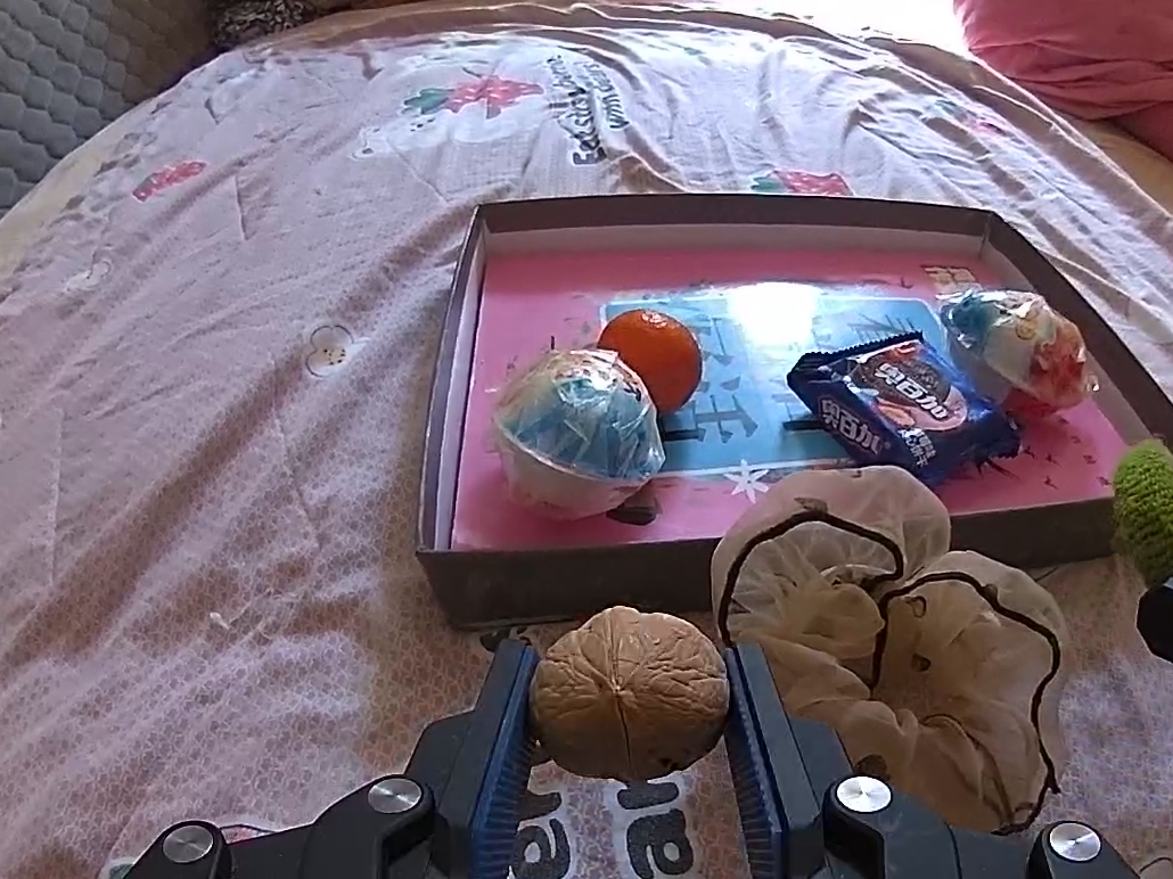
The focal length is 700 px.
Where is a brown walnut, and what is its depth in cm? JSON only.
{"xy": [629, 697], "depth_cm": 9.8}
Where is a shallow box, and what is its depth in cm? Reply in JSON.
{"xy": [535, 583], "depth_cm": 19.9}
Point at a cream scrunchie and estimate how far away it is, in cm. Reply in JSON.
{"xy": [888, 646], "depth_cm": 17.5}
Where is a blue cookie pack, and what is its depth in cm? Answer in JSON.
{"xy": [900, 407], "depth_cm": 24.3}
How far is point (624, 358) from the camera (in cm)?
25.0
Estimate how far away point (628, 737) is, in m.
0.098
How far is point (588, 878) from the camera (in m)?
0.156
